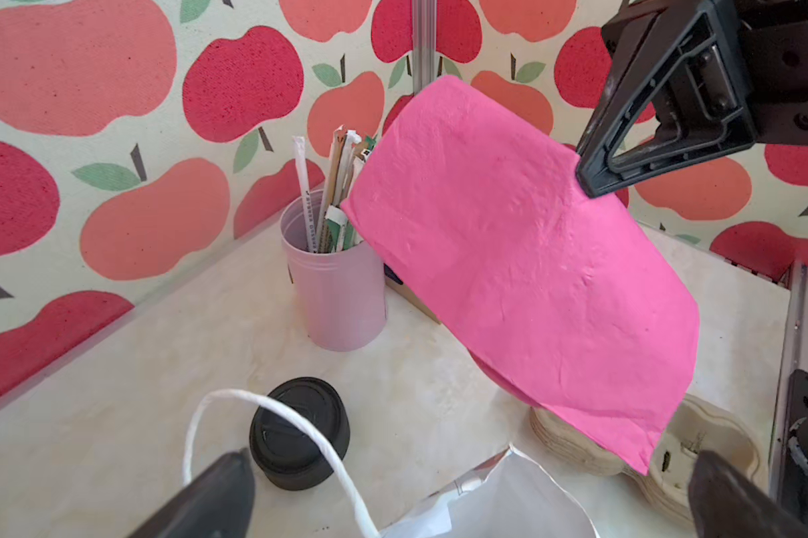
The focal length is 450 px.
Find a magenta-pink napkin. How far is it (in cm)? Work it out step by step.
Location: (534, 264)
Opposite edges: (394, 122), (673, 412)
Apparent size = sqrt((673 - 394)**2 + (412 - 122)**2) = 402 px
True size ~ 18.0 cm
Depth = focal length * true size / apparent size = 450 * 18.0 / 402 = 20.1 cm
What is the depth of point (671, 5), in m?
0.195
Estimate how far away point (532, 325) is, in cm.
19.5
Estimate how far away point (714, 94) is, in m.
0.196
